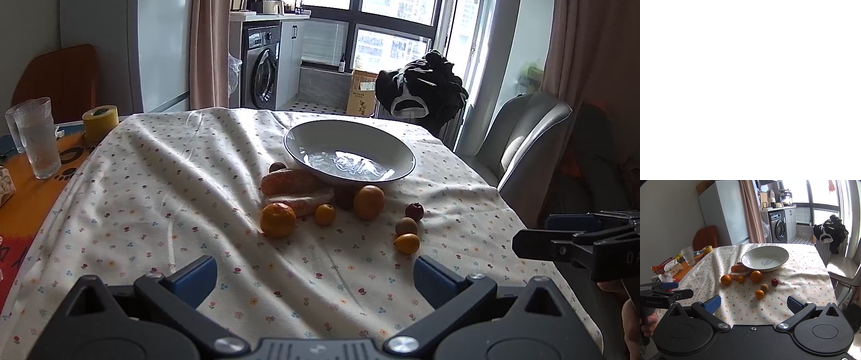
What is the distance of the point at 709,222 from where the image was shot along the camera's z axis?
126.2 centimetres

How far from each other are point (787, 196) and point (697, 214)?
2.32 m

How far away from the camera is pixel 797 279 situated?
0.33m

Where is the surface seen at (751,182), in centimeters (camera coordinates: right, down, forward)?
(-3.4, -121.3, 102.9)

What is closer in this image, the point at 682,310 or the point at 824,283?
the point at 682,310

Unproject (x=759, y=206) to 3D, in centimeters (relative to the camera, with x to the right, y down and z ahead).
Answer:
(9.5, -96.2, 132.8)

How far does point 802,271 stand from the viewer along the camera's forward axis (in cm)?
35.6

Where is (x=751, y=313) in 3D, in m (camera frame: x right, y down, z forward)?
(-0.007, 0.116, 0.268)

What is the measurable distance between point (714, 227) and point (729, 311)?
1231 mm

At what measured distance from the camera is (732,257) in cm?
56.6

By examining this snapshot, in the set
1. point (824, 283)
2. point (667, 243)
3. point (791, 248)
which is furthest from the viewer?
point (667, 243)

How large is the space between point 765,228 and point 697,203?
3.904 feet

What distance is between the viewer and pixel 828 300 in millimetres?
234

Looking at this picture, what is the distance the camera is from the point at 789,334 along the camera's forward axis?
48mm

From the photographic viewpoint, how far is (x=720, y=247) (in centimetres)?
77.9

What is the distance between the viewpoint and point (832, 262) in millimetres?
826

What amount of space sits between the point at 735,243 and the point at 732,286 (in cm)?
98.1

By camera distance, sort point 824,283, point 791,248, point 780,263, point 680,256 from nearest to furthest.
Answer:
point 824,283 → point 780,263 → point 791,248 → point 680,256

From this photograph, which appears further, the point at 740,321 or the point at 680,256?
the point at 680,256

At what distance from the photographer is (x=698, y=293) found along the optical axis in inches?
14.69

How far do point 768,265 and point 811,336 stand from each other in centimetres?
39.5

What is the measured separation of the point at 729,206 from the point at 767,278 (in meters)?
1.08

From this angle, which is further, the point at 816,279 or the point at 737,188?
the point at 737,188
